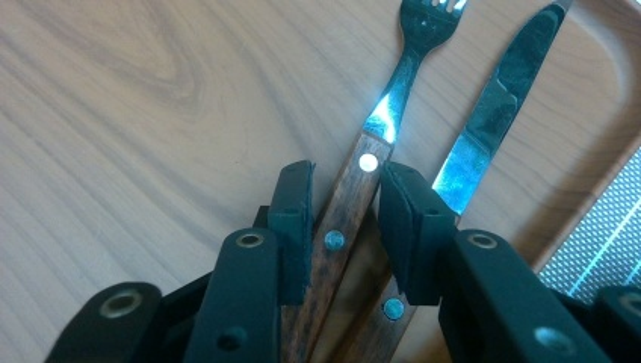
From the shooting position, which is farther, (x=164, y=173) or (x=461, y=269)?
(x=164, y=173)

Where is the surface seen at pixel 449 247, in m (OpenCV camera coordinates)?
(0.027, 0.014, 0.069)

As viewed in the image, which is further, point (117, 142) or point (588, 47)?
point (588, 47)

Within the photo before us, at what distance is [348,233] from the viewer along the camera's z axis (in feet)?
0.328

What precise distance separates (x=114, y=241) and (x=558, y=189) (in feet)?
0.498

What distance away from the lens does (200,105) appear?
0.116 m

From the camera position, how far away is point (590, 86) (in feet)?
0.416

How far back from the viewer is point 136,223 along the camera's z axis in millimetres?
105

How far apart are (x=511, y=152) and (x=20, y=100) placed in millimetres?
173

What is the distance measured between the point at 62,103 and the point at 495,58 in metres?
0.159

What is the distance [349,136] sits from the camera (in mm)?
117

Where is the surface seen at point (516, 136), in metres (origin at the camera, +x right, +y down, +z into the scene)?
(0.073, -0.016, 0.121)

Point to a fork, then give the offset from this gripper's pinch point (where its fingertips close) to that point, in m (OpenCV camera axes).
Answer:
(411, 53), offset (0.026, -0.055, 0.012)

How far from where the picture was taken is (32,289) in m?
0.099

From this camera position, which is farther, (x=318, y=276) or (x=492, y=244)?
(x=318, y=276)

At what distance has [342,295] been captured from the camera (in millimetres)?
106

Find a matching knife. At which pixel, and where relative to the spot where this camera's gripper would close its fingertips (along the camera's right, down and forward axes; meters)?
(492, 106), offset (0.054, -0.034, 0.006)

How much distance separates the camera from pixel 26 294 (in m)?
0.099

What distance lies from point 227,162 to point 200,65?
0.125ft
